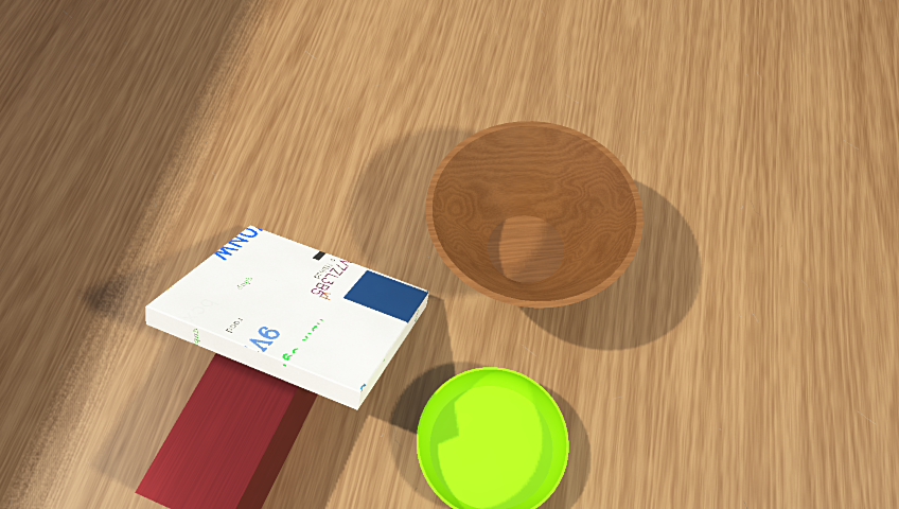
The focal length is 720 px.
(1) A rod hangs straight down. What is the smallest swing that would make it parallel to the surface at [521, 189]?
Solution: 35°
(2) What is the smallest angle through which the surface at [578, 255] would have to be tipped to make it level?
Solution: 55°
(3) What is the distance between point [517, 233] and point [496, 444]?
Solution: 11 cm
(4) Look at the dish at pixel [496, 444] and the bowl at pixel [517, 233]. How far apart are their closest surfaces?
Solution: 3 cm
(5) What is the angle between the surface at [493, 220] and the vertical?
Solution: 36°
